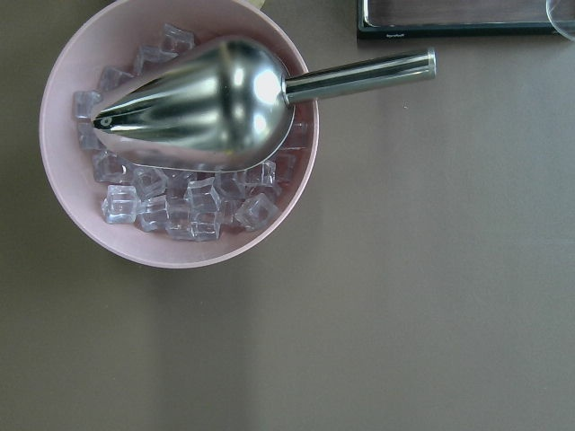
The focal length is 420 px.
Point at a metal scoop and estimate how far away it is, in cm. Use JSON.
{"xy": [214, 111], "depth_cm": 27.9}
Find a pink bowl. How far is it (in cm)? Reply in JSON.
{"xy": [109, 39], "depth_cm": 31.6}
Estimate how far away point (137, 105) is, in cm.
29.4
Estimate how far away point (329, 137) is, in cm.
38.6
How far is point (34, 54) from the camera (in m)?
0.400
